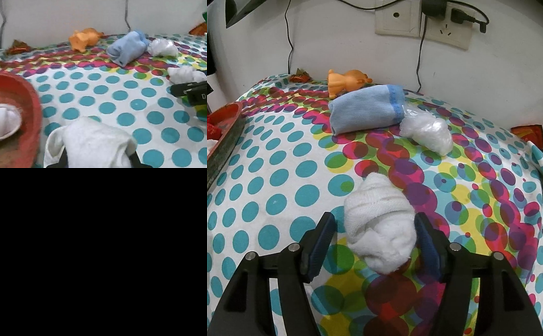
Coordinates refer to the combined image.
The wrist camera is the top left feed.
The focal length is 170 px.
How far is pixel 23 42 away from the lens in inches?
18.05

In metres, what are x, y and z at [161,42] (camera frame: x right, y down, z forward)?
(0.124, -0.089, 0.345)

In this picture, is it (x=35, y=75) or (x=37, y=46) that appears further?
(x=37, y=46)

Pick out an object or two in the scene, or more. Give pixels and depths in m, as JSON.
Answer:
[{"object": "red tray", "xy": [29, 90], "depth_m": 0.223}]

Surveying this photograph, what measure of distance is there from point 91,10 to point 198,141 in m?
0.400

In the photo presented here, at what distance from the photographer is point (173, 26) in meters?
0.482

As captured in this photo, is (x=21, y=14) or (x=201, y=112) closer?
(x=201, y=112)

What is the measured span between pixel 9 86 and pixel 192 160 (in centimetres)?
30.1

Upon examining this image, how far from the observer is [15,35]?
1.454 feet

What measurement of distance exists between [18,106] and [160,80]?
0.242 meters

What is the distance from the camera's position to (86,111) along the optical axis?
0.239 metres

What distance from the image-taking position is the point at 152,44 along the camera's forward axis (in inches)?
13.90

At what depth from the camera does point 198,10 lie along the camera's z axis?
1.487 ft

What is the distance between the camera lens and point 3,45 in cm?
45.0

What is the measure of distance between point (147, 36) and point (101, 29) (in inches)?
5.14

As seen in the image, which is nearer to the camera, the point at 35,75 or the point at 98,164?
the point at 98,164

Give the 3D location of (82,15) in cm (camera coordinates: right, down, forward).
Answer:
(-5.6, -18.8, 44.3)

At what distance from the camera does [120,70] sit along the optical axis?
324 millimetres
